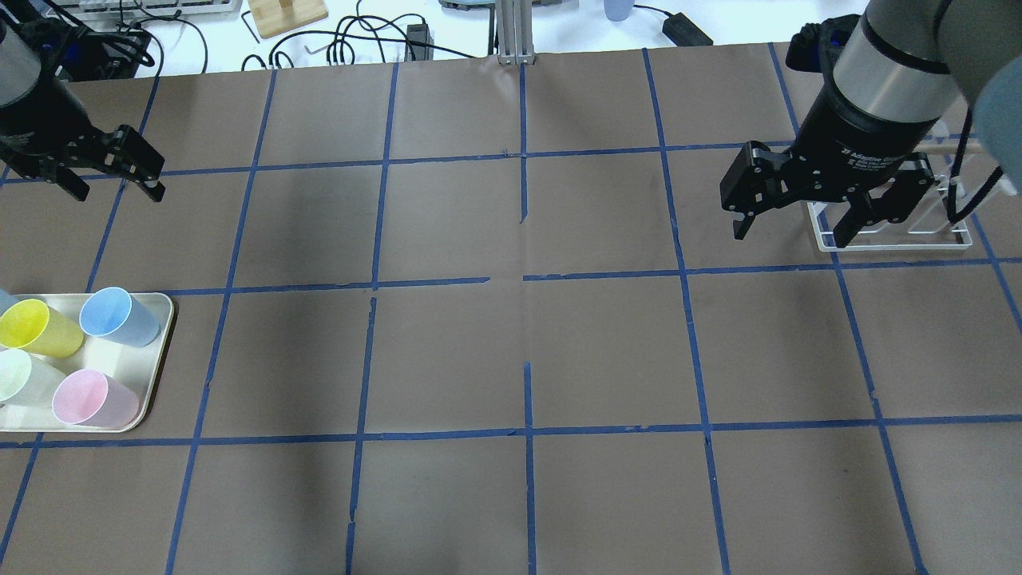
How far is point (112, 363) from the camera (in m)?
0.863
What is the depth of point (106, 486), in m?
0.787
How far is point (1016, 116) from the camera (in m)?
0.233
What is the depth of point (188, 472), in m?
0.792
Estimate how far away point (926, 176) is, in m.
0.426
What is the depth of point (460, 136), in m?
1.004
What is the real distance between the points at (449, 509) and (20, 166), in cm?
62.8
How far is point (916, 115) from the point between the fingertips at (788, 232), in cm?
18.5
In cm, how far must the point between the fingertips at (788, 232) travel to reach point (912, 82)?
20.8
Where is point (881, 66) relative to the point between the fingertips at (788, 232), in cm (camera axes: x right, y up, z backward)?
-3.7, 8.2, 18.9
